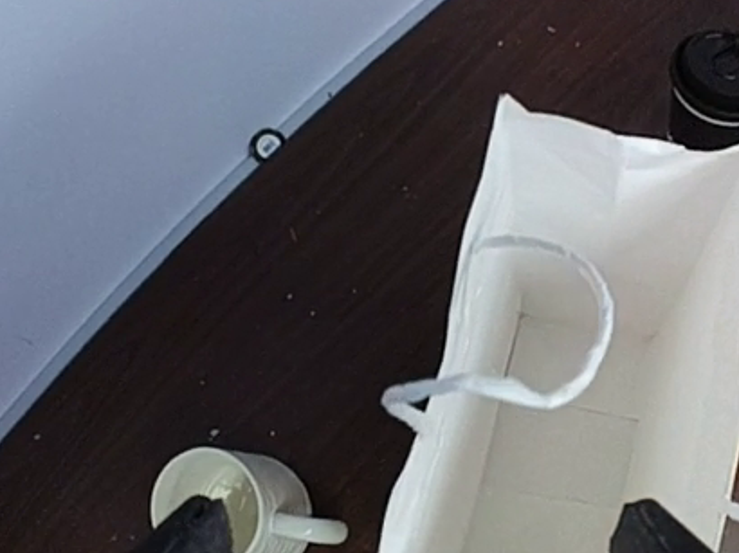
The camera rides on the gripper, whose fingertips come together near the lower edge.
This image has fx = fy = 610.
In image space, the end effector points at the black paper coffee cup @ (721, 76) after moving up.
The forward offset of the black paper coffee cup @ (721, 76) from the gripper's fingertips along the gripper's pointing direction is 360 millimeters.
To line up with the black paper coffee cup @ (721, 76), the gripper must shift right.
